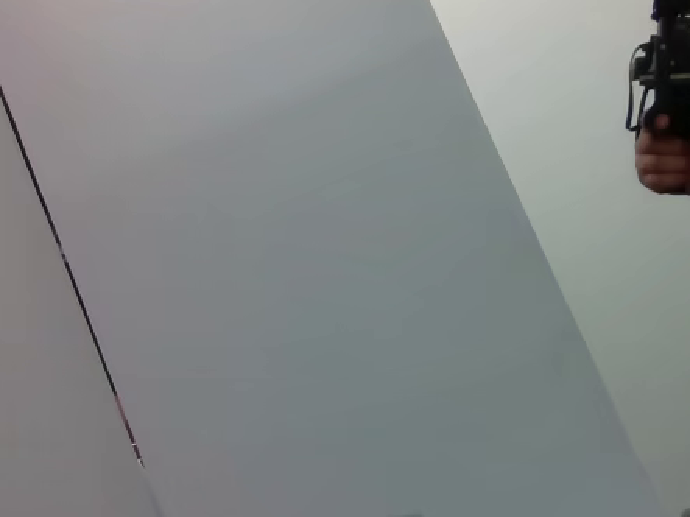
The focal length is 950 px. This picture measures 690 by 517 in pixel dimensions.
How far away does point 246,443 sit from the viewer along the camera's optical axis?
2.737 ft

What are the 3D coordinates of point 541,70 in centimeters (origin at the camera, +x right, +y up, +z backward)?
(39.4, 37.7, -192.3)

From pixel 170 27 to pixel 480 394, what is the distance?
0.449 meters

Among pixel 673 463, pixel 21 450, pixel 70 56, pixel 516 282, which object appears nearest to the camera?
pixel 21 450

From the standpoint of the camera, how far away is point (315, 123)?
869mm

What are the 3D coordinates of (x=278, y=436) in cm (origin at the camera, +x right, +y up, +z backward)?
(-5.9, -15.7, -82.9)

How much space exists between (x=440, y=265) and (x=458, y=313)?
4.6cm

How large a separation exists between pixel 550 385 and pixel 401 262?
0.547 ft

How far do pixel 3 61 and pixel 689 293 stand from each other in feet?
4.265

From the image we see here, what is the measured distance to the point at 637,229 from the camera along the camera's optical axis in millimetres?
1817

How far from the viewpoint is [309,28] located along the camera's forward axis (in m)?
0.886

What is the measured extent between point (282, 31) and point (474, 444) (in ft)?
1.357

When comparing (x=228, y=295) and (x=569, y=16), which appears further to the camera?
(x=569, y=16)

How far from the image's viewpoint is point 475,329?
0.809 meters

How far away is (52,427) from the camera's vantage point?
0.758 meters

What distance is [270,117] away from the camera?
88.0 centimetres

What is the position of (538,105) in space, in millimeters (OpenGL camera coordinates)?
(387, 307, -1912)

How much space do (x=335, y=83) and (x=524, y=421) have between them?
0.346 meters

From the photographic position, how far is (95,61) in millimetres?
927

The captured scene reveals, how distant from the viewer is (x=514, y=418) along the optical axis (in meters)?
0.790

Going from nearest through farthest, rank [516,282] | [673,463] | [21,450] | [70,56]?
[21,450] < [516,282] < [70,56] < [673,463]

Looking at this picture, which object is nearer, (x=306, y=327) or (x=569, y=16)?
(x=306, y=327)

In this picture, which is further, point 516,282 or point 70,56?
point 70,56
